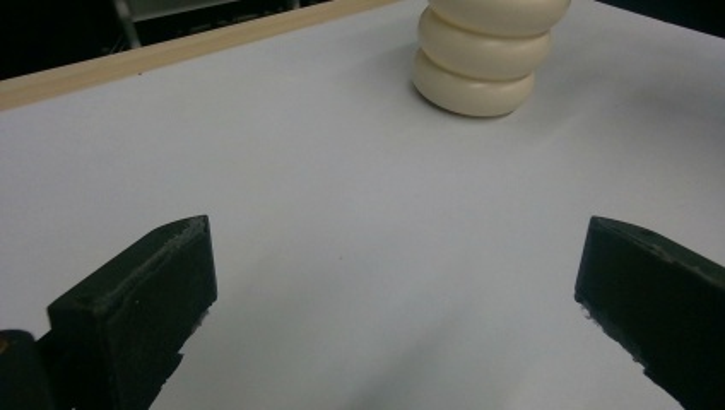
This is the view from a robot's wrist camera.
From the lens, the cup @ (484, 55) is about 26 cm away.
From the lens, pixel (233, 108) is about 29 cm away.
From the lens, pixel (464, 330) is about 18 cm away.
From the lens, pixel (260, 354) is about 16 cm away.
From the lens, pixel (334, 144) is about 27 cm away.
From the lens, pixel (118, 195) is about 22 cm away.
